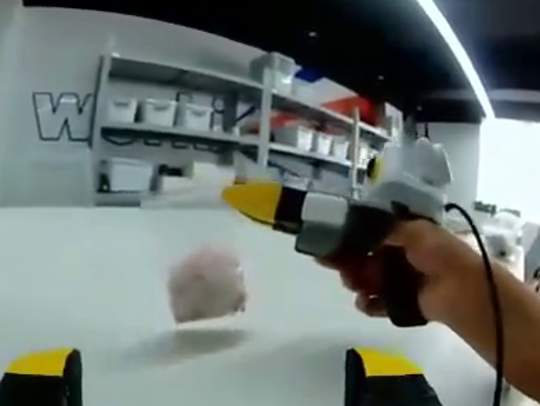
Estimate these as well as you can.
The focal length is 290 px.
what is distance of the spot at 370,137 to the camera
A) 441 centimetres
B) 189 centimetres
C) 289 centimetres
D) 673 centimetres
A)
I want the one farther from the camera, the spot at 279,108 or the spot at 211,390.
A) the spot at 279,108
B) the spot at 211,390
A)
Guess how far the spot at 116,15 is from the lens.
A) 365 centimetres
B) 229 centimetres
B)
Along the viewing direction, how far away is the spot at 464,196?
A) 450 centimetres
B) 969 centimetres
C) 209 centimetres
A)
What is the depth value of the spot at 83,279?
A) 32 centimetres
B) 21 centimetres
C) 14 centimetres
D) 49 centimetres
A)
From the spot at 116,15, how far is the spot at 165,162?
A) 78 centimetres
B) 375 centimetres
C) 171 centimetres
C)
